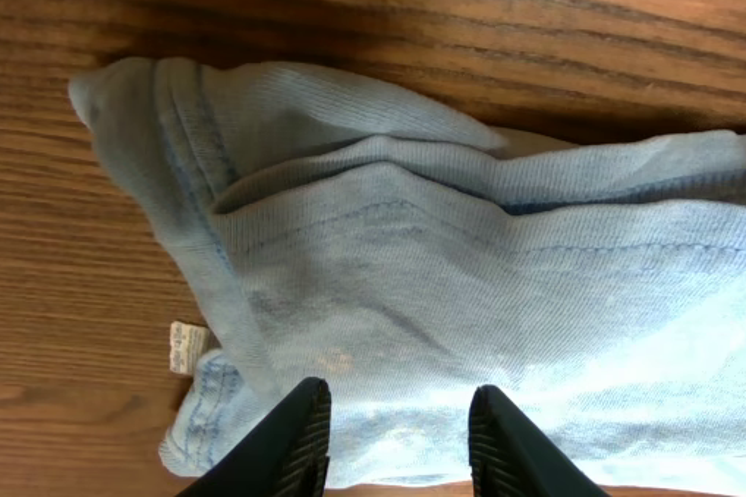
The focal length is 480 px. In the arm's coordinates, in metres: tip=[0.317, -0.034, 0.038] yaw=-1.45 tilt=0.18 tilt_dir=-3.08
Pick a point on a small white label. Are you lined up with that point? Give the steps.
Small white label: pixel (189, 343)
Spot straight below the gripper: (402, 276)
Error right in the picture: about -0.070 m
Error up in the picture: about -0.039 m
Picture right, in the arm's axes = (cos(yaw), sin(yaw)) = (cos(-1.45), sin(-1.45)) = (0.121, -0.993)
Picture up, in the arm's axes = (-sin(yaw), cos(yaw)) = (0.993, 0.121)
Move = error right * picture right + error up * picture up = -0.070 * (0.121, -0.993) + (-0.039) * (0.993, 0.121) = (-0.047, 0.065) m
Goal = tip + move = (0.317, -0.034) + (-0.047, 0.065) = (0.270, 0.031) m
Distance to move = sqrt((-0.047)^2 + 0.065^2) = 0.080 m
Lined up (within 0.02 m)? 0.080 >= 0.02, so no
